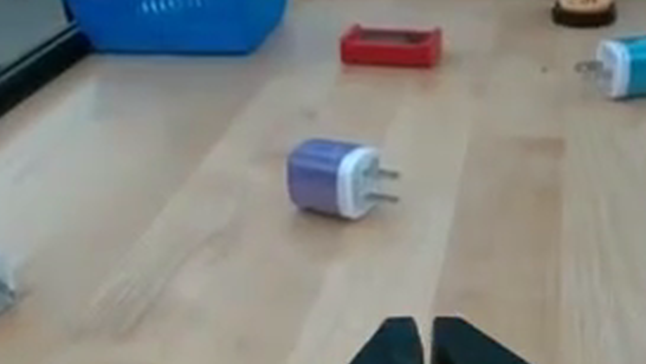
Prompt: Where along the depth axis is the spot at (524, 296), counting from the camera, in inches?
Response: around 11.6 inches

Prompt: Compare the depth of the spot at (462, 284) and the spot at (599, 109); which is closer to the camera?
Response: the spot at (462, 284)

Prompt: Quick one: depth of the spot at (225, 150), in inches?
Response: around 16.9 inches

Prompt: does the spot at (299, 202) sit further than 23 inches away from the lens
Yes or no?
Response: no

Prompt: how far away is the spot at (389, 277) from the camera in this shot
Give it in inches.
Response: around 12.4 inches

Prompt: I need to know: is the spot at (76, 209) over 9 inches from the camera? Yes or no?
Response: yes

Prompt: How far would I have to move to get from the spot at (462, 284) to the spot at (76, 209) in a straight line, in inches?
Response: around 7.9 inches

